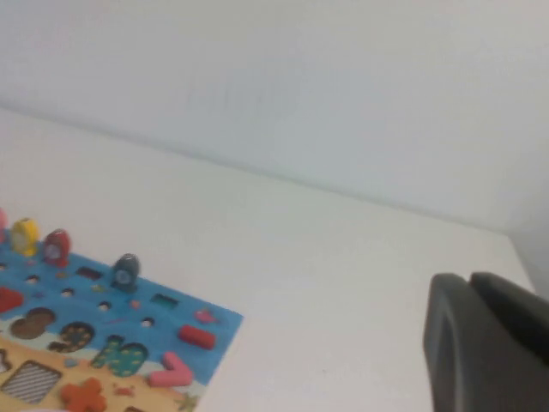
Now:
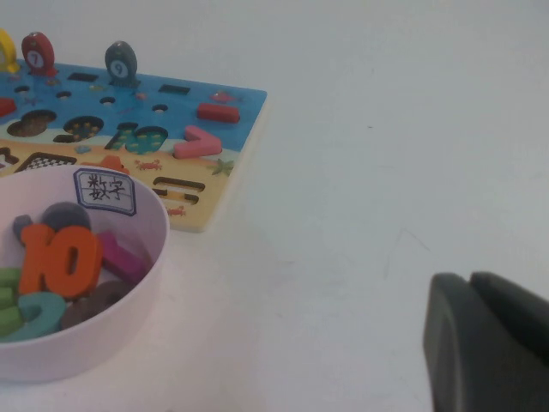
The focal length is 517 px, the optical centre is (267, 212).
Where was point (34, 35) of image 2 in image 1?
[59, 233]
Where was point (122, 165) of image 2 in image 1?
[100, 389]
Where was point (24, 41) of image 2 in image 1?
[48, 236]
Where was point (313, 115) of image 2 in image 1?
[279, 351]
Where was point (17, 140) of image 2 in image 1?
[16, 341]
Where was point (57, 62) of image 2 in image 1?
[70, 251]
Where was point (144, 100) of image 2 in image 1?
[136, 310]
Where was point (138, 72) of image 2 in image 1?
[138, 276]
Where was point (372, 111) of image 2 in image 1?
[330, 355]
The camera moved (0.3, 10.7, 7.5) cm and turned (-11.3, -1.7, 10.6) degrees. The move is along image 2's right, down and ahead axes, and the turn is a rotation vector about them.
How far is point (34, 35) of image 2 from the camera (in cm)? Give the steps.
Match in image 1: (59, 233)
Lens distortion: small
With the camera's turn undone = (59, 233) rotated by (11.3, 1.7, -10.6) degrees = (74, 168)
Shift in y = 168 − 35 = 133 px
Pixels from centre = 168 − 212 = -44 px
Depth = (focal length × move down − pixels from centre × move ahead) / shift = (517 × 10.7 − (-44) × 7.5) / 133 = (5531.9 − (-330)) / 133 = 5861.9 / 133 = 44.1 cm
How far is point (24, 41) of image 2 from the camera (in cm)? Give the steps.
Match in image 1: (48, 236)
Lens distortion: small
With the camera's turn undone = (48, 236) rotated by (11.3, 1.7, -10.6) degrees = (64, 173)
Shift in y = 173 − 41 = 132 px
Pixels from centre = 173 − 212 = -39 px
Depth = (focal length × move down − pixels from centre × move ahead) / shift = (517 × 10.7 − (-39) × 7.5) / 132 = (5531.9 − (-292.5)) / 132 = 5824.4 / 132 = 44.1 cm
